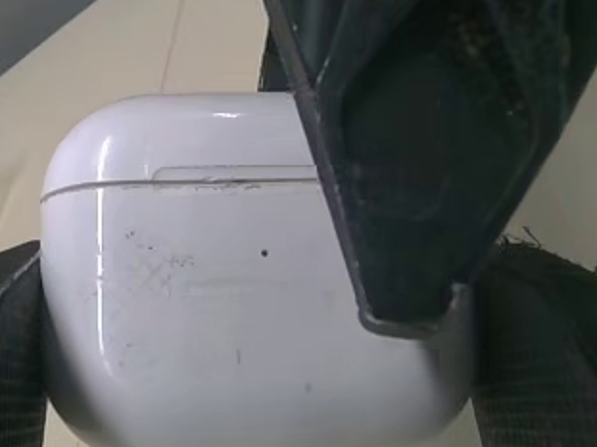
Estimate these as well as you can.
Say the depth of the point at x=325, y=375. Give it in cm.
8.2
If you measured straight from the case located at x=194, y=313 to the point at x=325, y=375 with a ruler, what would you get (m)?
0.015
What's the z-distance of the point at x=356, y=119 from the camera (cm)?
6.2
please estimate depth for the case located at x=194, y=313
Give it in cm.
8.1
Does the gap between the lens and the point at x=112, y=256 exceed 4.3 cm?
yes
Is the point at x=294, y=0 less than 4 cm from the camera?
no
